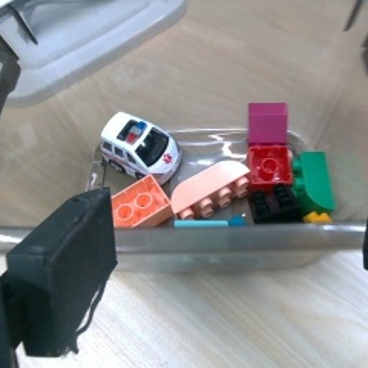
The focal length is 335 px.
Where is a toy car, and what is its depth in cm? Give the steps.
Location: (140, 144)
Endpoints: (102, 130), (178, 168)
Span in pixels = √((178 − 102)² + (168 − 130)²) = 85 px
Actual span ≈ 6.7 cm
Depth = focal length × actual span ÷ span in pixels = 335 × 6.7 ÷ 85 = 26.4 cm
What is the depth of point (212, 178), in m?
0.251
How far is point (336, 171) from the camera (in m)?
0.238
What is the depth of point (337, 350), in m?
0.226
